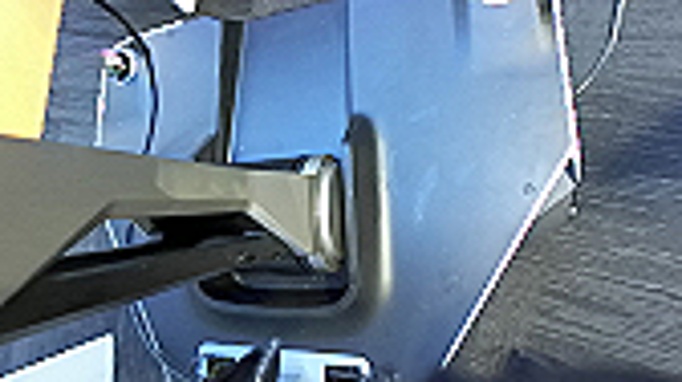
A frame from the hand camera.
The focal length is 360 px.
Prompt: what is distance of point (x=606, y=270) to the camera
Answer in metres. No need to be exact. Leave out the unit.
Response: 0.58

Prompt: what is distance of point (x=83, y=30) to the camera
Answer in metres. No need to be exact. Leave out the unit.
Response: 0.97

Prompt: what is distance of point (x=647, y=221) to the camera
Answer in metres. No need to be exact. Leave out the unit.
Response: 0.56

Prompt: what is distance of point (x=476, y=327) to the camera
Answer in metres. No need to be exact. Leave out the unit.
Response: 0.64

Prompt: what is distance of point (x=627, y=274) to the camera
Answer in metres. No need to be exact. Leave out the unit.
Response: 0.57

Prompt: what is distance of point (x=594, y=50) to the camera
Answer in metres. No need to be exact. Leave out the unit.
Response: 0.60

